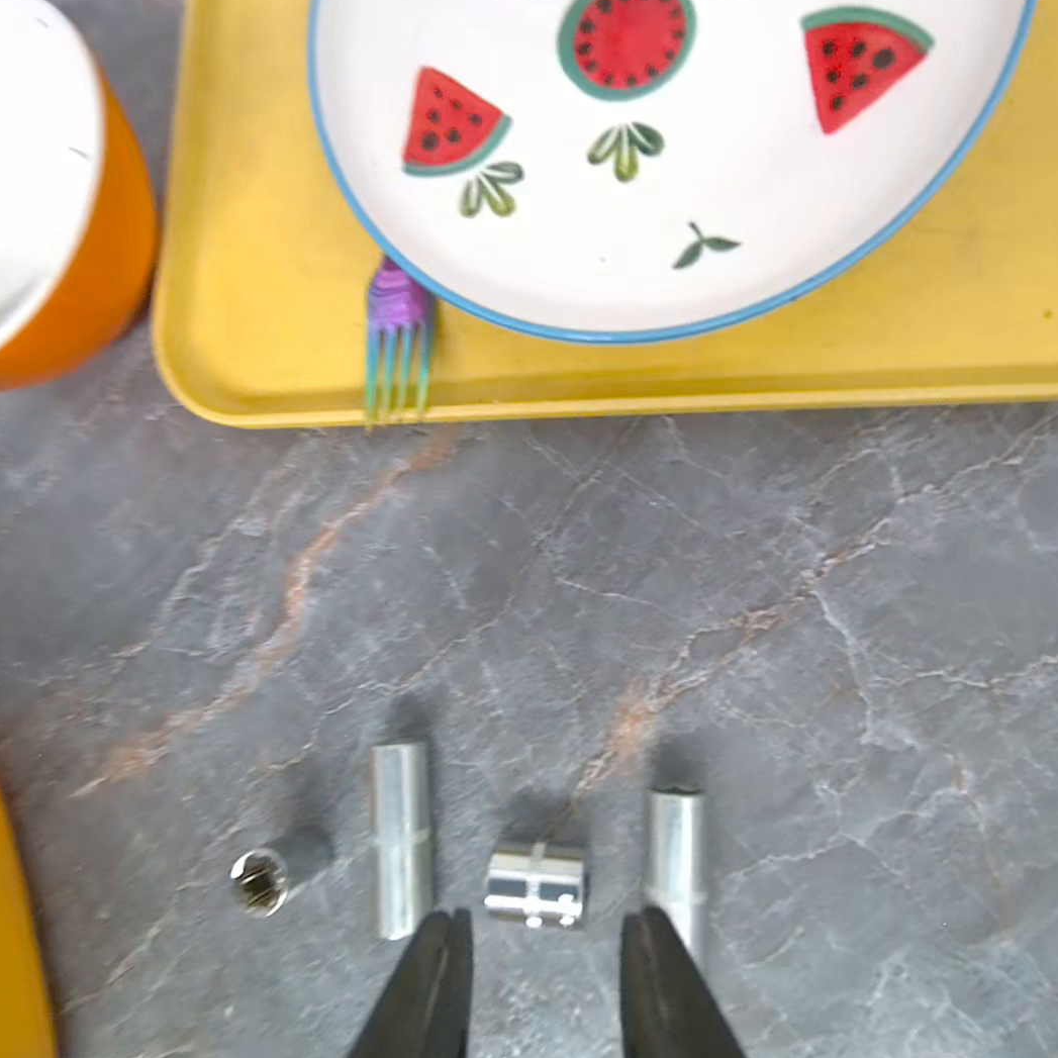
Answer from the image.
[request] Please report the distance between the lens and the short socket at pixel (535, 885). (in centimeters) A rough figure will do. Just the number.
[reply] 18
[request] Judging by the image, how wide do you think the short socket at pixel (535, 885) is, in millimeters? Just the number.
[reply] 26
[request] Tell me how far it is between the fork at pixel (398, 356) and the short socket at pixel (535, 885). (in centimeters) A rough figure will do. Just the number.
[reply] 15
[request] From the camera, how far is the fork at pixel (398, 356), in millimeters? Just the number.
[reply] 215
